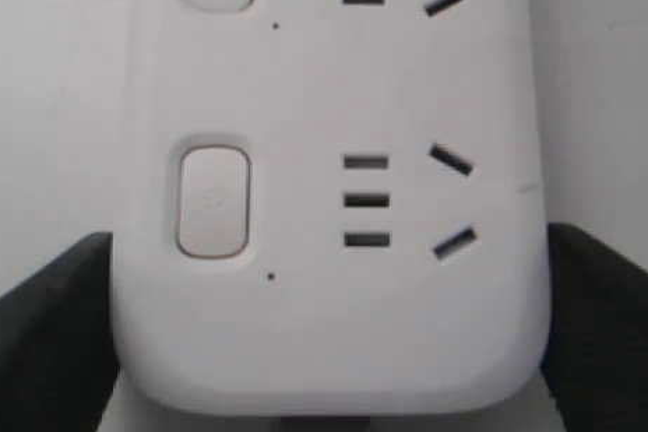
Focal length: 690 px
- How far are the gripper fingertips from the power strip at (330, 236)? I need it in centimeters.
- 2.4 cm
